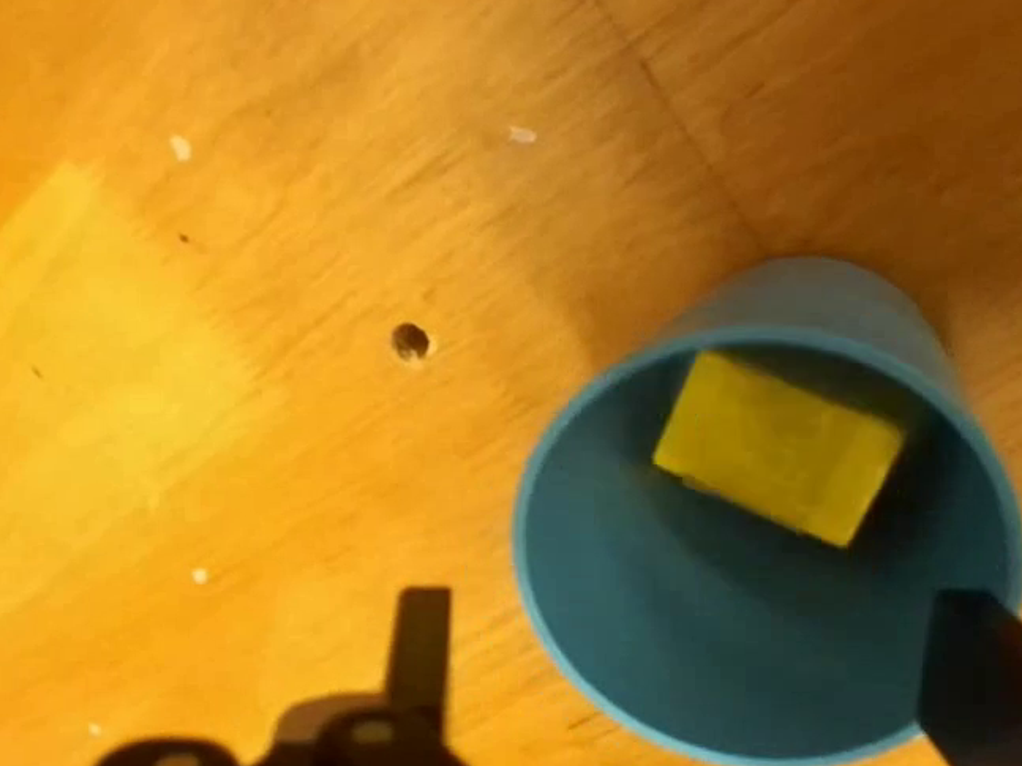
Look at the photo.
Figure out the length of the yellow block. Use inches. about 1.4 inches
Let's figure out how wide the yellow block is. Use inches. about 0.9 inches
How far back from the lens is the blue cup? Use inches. about 7.9 inches
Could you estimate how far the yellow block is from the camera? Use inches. about 7.6 inches
